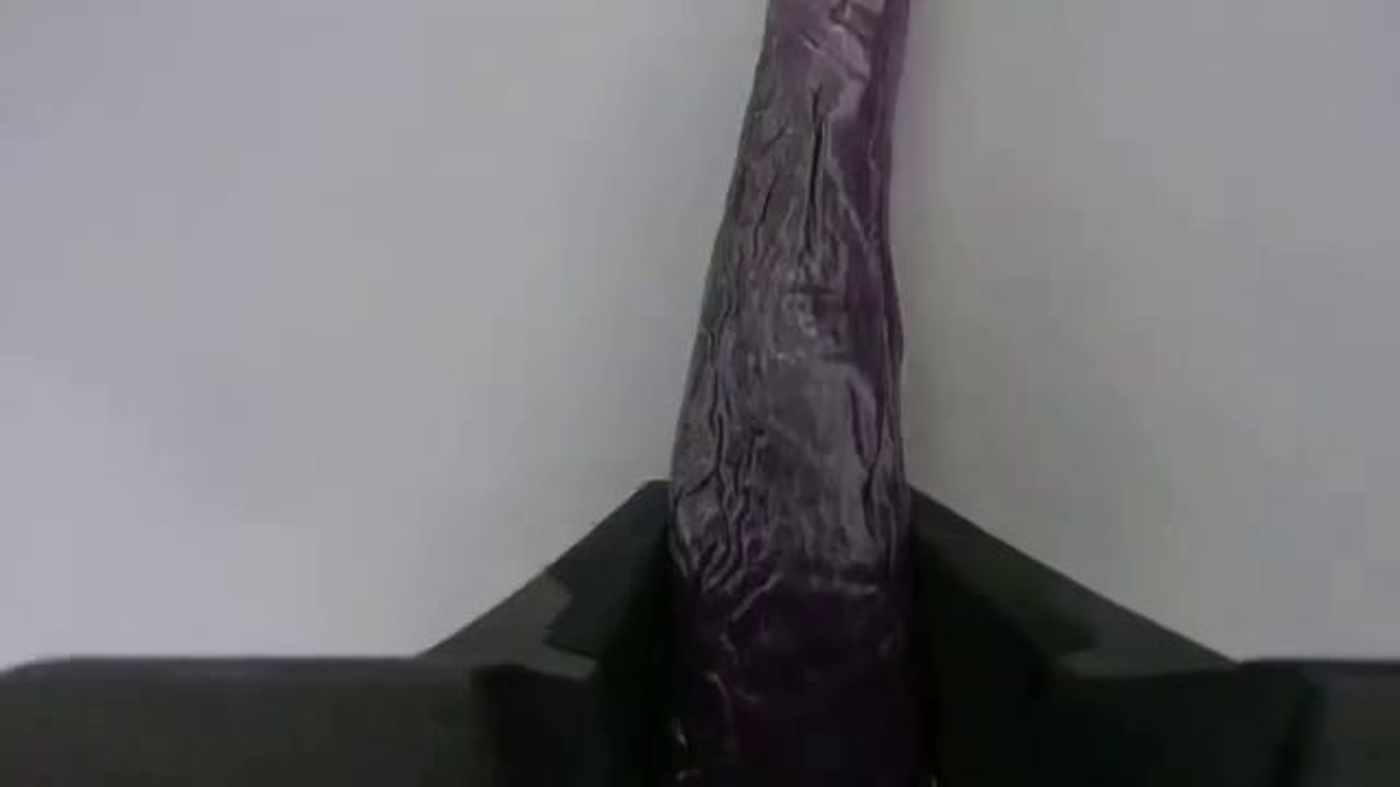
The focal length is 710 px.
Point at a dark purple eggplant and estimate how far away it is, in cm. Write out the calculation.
Location: (799, 394)
Opposite edges: (686, 395), (900, 392)
Size in pixels = √((900 - 686)² + (395 - 392)²) = 214 px
Actual size ≈ 2.6 cm
Distance from the camera = focal length × actual size / size in pixels = 710 × 2.6 / 214 = 8.6 cm
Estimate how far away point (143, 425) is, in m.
0.13
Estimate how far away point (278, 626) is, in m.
0.12
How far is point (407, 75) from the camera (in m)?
0.13
